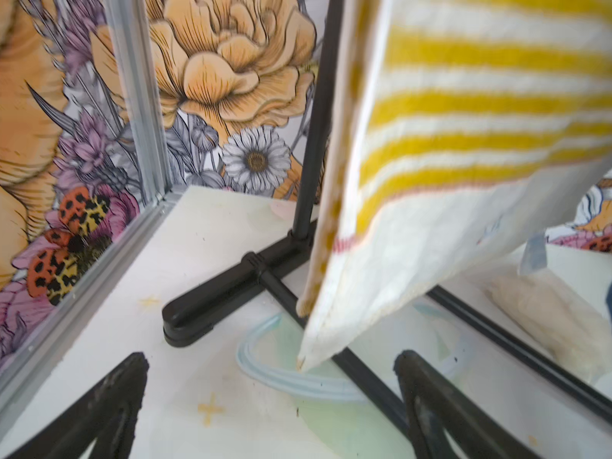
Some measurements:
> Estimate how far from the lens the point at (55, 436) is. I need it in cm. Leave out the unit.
5.5
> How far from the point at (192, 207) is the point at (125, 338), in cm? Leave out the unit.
22.3
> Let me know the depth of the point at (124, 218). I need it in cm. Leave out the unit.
40.5
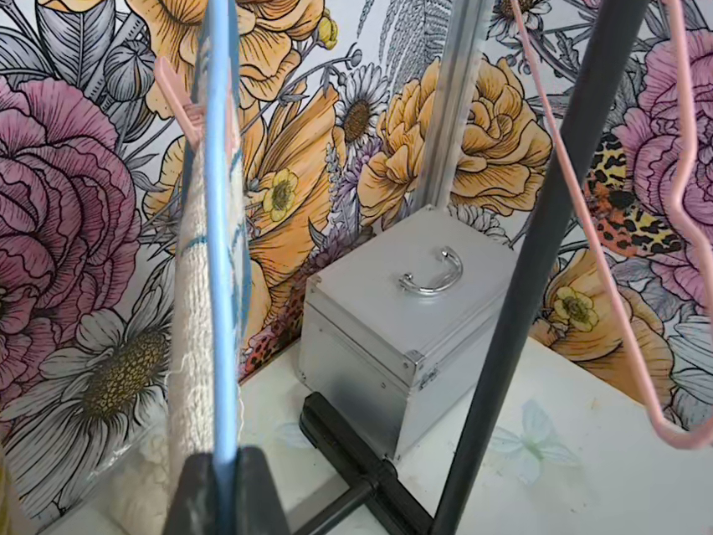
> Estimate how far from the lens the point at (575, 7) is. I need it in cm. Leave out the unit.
73.8
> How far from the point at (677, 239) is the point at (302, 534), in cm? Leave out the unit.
55.8
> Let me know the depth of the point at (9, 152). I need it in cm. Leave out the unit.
37.0
